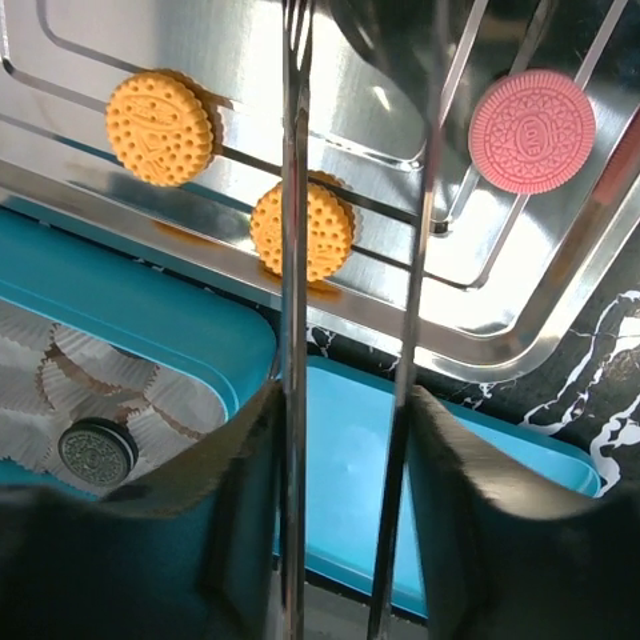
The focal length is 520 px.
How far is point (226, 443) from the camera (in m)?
0.097
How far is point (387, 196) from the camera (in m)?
0.229
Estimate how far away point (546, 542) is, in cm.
4.6
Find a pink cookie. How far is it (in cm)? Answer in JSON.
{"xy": [531, 136], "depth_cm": 19.6}
